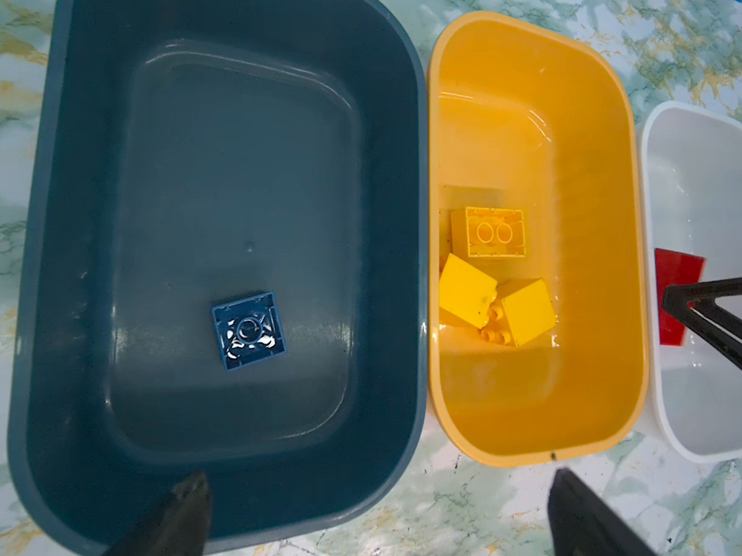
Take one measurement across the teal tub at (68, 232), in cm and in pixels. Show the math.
Physical size ≈ 16.5 cm
Edges: (26, 233), (425, 268)
Apparent size = √((425 − 26)² + (268 − 233)²) = 401 px
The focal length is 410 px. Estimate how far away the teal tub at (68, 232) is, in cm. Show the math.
Depth = focal length × physical size ÷ apparent size = 410 × 16.5 ÷ 401 = 16.9 cm
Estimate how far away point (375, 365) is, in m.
0.242
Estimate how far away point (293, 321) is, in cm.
24.4
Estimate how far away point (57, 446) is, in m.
0.160
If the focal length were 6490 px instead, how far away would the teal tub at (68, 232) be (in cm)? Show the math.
Depth = focal length × physical size ÷ apparent size = 6490 × 16.5 ÷ 401 = 267.0 cm
